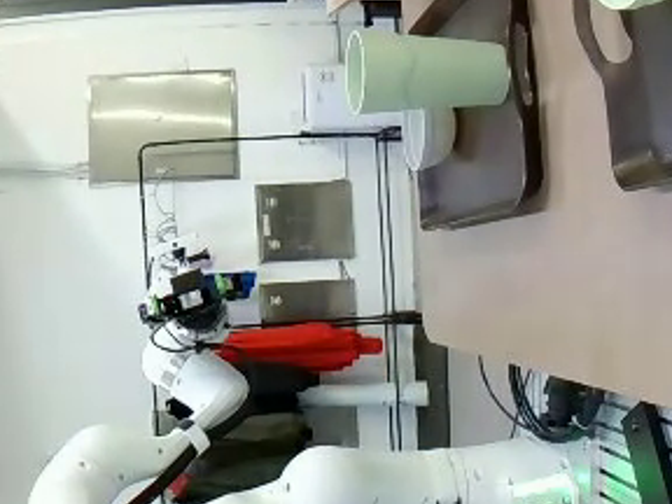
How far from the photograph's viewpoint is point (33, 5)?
4254 mm

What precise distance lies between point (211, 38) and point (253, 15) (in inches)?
10.32

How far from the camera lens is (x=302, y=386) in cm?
428.1

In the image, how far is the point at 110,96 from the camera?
14.178ft

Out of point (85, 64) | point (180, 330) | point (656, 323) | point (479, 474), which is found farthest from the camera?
point (85, 64)

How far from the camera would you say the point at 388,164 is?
4600 millimetres

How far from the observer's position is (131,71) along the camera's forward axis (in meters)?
4.348

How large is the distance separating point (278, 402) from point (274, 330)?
37.0 cm

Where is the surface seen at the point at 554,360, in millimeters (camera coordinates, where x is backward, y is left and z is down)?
(-797, -212, 102)

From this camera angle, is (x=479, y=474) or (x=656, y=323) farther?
(x=479, y=474)

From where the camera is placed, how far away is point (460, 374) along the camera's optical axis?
385.0 centimetres

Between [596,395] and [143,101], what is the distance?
3755 mm

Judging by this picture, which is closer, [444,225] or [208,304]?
[444,225]

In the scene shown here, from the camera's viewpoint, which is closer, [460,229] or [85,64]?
[460,229]

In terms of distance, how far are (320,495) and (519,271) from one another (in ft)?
1.173

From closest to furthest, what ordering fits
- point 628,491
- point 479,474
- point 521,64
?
point 521,64 < point 628,491 < point 479,474

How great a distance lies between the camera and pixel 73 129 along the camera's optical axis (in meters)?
4.256

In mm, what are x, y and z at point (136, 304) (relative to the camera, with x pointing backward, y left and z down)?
(-4261, 1024, 258)

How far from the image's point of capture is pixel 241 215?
4.418 meters

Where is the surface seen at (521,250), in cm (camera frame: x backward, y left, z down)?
(-86.9, -19.3, -0.4)

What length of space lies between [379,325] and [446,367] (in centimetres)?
54.2

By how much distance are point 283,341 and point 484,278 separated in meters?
3.291

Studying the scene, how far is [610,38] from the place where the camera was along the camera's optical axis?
25.14 inches
